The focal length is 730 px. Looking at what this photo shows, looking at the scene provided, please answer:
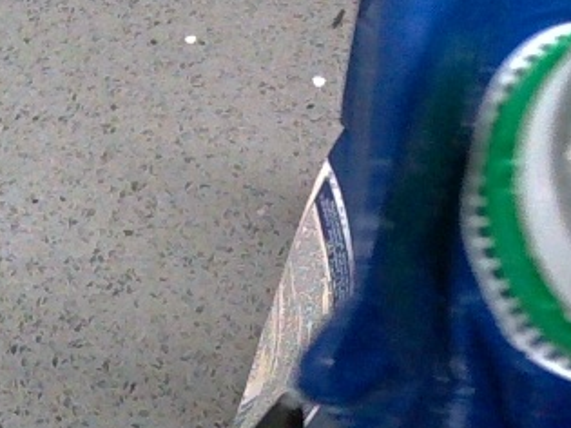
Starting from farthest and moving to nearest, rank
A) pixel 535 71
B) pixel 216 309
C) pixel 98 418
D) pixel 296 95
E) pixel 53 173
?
pixel 296 95, pixel 53 173, pixel 216 309, pixel 98 418, pixel 535 71

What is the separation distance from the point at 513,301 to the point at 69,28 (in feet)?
0.895

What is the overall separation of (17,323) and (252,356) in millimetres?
76

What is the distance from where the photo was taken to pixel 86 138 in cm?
27.5

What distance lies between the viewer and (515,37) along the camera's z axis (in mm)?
62

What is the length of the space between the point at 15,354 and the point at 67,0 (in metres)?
0.147

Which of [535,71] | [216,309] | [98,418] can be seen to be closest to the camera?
[535,71]

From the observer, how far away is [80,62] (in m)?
0.291

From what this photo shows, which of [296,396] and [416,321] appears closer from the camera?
[416,321]

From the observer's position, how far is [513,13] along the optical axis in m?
0.062

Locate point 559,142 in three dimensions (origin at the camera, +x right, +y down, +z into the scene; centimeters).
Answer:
(2.1, -0.5, 5.5)

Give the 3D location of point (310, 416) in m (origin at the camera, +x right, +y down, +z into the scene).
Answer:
(0.003, 0.026, 0.093)

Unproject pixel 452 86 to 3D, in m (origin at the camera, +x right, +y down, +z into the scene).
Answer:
(0.014, -0.011, 0.061)

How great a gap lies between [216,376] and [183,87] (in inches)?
4.56

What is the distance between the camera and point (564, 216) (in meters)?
0.054

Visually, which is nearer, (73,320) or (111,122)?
(73,320)

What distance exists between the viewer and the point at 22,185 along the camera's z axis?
0.263 meters

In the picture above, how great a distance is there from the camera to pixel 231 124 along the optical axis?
0.929 ft

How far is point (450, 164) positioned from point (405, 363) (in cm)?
1.8

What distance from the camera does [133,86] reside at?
288 mm

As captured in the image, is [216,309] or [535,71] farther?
[216,309]

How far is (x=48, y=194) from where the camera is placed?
262 mm

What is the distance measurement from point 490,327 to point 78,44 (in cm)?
26.5
